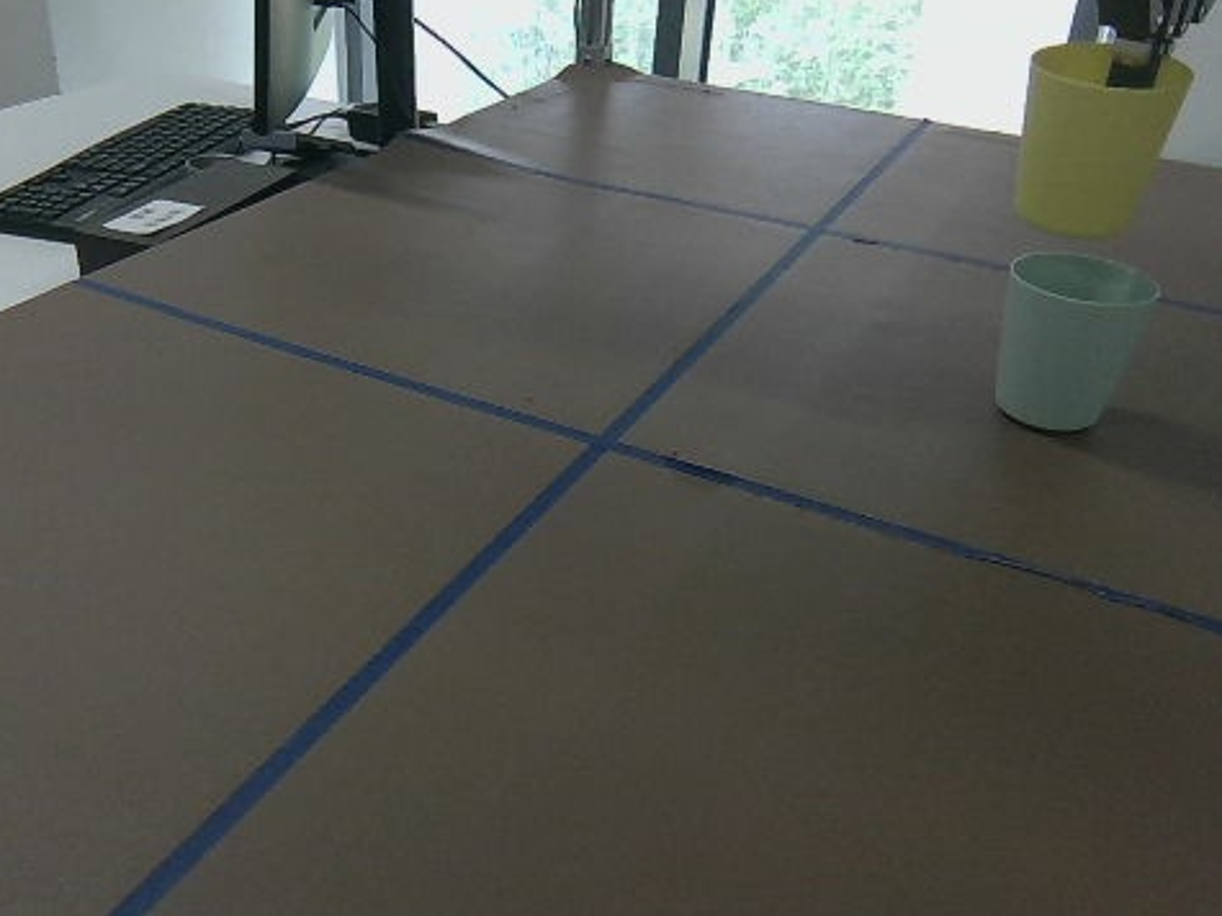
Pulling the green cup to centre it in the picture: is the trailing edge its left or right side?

right

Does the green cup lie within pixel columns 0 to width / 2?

no

